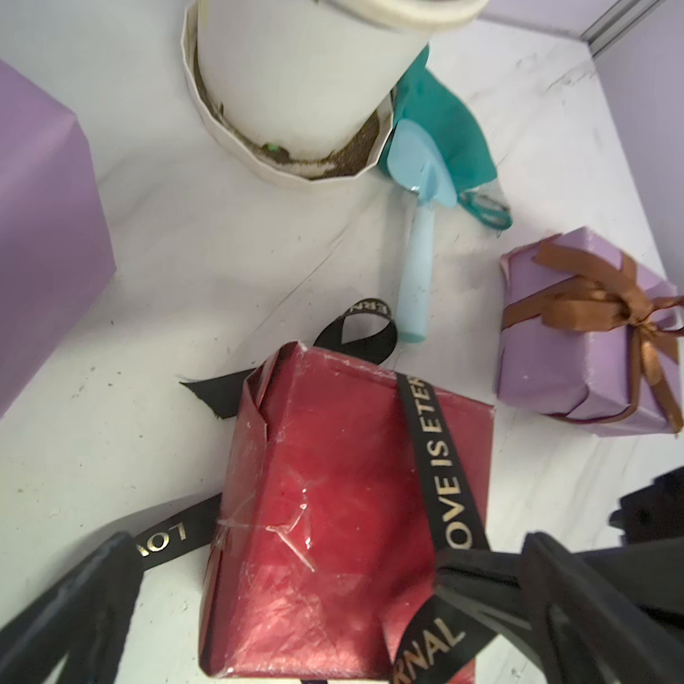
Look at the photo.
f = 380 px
Q1. Sweeping a vertical line from the image's left edge toward its right, would it reach the tied brown bow before the pale blue trowel?
A1. No.

Q2. Panning which way, left or right, would carry the small lilac box near (563, 371) out of view before it ever reaches the centre?
A2. Left.

Q3. Suppose the pale blue trowel gets packed so it sits right over the tied brown bow. In the photo, does the pale blue trowel move right or left?
A3. Right.

Q4. If a scanner read this picture from top to bottom, which of the tied brown bow or the pale blue trowel would get scanned last?
A4. The tied brown bow.

